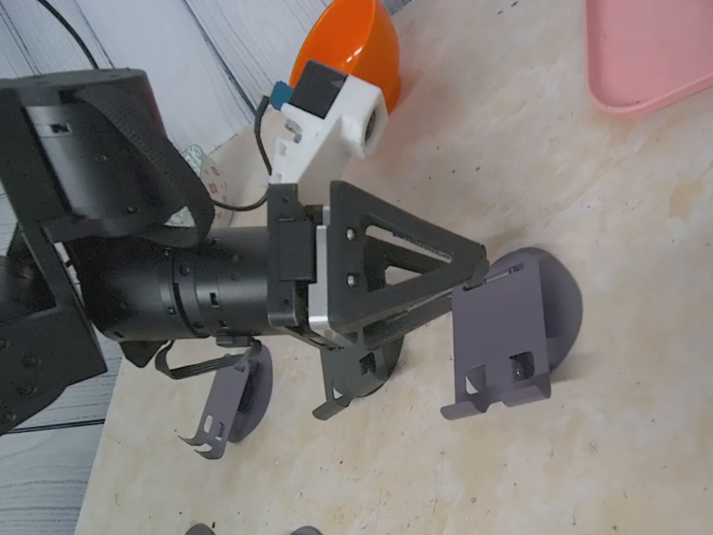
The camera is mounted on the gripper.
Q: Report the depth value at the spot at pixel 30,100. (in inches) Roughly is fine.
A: 10 in
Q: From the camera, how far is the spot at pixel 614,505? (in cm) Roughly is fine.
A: 20 cm
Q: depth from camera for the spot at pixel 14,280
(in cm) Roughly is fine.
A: 25 cm
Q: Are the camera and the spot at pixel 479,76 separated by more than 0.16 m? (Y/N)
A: Y
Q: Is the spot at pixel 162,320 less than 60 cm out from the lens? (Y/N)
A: Y
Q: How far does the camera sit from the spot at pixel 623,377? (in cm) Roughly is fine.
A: 22 cm
